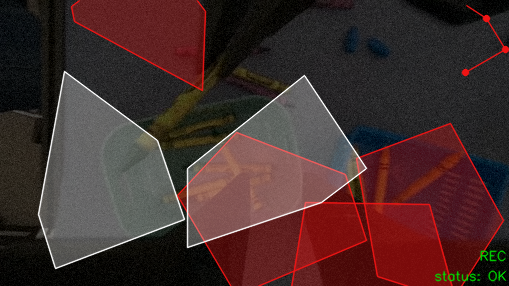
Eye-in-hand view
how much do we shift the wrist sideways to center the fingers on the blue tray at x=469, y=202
right: 20.0 cm
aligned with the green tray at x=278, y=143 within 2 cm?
nope
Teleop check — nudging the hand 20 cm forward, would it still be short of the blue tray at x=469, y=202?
nope
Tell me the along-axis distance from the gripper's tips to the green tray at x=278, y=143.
approx. 14.8 cm
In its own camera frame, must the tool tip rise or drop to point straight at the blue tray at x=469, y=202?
down
